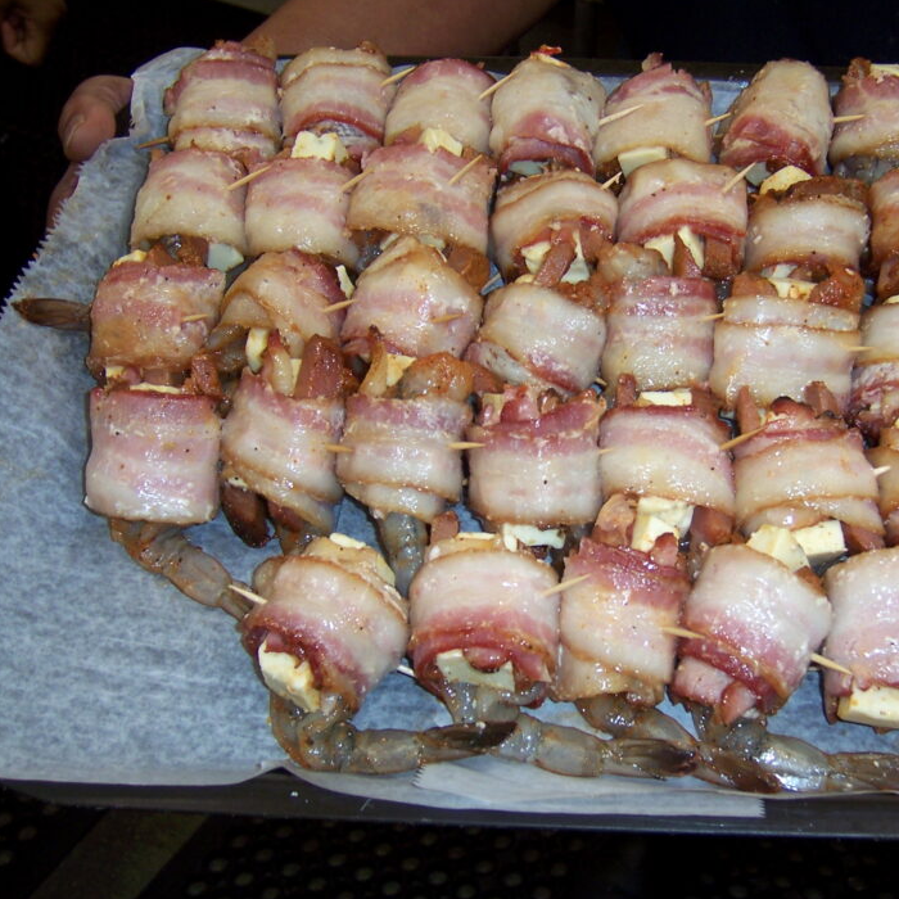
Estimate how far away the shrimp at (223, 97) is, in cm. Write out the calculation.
Endpoints: (238, 43), (239, 163)
Physical size ≈ 4.9 cm
Apparent size = √((239 − 238)² + (163 − 43)²) = 120 px
Focal length ≈ 1370 px
Depth = focal length × physical size / apparent size = 1370 × 4.9 / 120 = 55.9 cm
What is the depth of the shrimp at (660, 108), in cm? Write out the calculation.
Endpoints: (653, 55), (653, 162)
Physical size ≈ 4.4 cm
Apparent size = 162 − 55 = 107 px
Depth = focal length × physical size / apparent size = 1370 × 4.4 / 107 = 56.3 cm
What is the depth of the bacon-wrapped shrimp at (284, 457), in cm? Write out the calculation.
Endpoints: (312, 337), (295, 547)
Physical size ≈ 8.0 cm
Apparent size = √((312 − 295)² + (547 − 337)²) = 211 px
Depth = focal length × physical size / apparent size = 1370 × 8.0 / 211 = 51.9 cm
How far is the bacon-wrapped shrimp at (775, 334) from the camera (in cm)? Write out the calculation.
Endpoints: (714, 341), (859, 341)
Physical size ≈ 5.7 cm
Apparent size = 859 − 714 = 145 px
Depth = focal length × physical size / apparent size = 1370 × 5.7 / 145 = 53.9 cm
